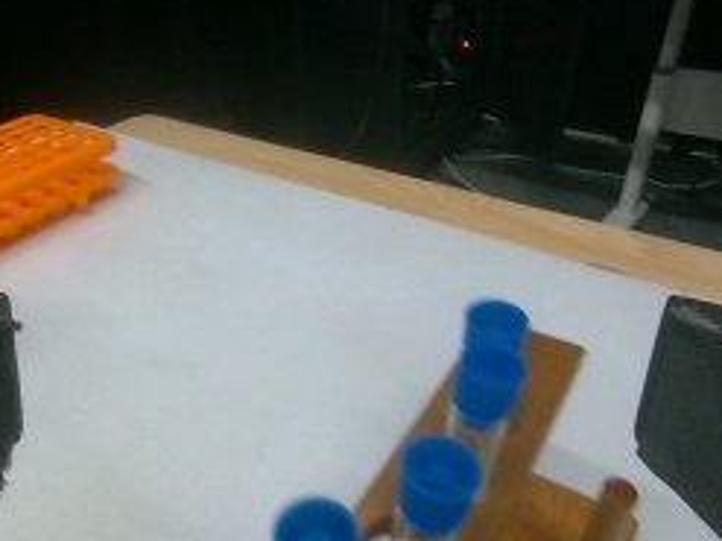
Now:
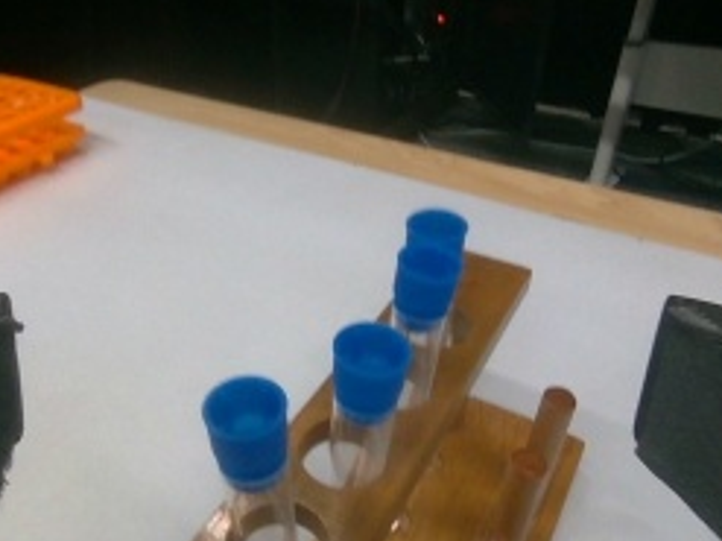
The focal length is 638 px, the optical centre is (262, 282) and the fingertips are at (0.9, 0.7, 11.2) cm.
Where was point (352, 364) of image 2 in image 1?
[421, 484]
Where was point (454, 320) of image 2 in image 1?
[512, 410]
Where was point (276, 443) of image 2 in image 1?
out of view
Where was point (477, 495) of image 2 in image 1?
out of view
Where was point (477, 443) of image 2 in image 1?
[528, 519]
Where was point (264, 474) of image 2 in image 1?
out of view
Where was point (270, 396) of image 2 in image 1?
[339, 521]
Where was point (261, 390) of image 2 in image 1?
[330, 516]
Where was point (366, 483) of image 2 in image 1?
out of view
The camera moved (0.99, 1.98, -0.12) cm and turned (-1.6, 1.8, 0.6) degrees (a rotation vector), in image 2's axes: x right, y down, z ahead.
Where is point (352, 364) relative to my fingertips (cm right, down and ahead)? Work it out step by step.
In image 1: (421, 484)
Lens distortion: small
Without the rotation = (421, 484) rotated by (1.6, -1.8, -0.6) degrees = (401, 462)
Parallax in y = 462 - 364 = 98 px
Pixels from centre = 462 - 282 = 180 px
Depth = (focal length * move down - pixels from centre * move ahead) / parallax = (638 * 1.98 - 180 * (-0.12)) / 98 = (1263.24 - (-21.6)) / 98 = 1284.84 / 98 = 13.1 cm
Right of the camera = (x - centre x) * depth / focal length = (352 - 262) * 13.1 / 638 = 1.8 cm
Down from the camera = (y - centre y) * depth / focal length = (364 - 282) * 13.1 / 638 = 1.7 cm
From the fingertips = (right, down, depth) - fingertips = (1.8, 1.7, 13.1) - (0.9, 0.7, 11.2) = (0.9, 1.0, 1.9) cm
Between the fingers? maybe
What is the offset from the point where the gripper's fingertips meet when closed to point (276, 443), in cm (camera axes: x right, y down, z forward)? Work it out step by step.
In image 1: out of view, so can't triangulate
Depth: about 12.0 cm
Right of the camera = (x - centre x) * depth / focal length = (276 - 262) * 12.0 / 638 = 0.3 cm
Down from the camera = (y - centre y) * depth / focal length = (443 - 282) * 12.0 / 638 = 3.0 cm
From the fingertips = (right, down, depth) - fingertips = (0.3, 3.0, 12.0) - (0.9, 0.7, 11.2) = (-0.6, 2.3, 0.8) cm
Between the fingers? no
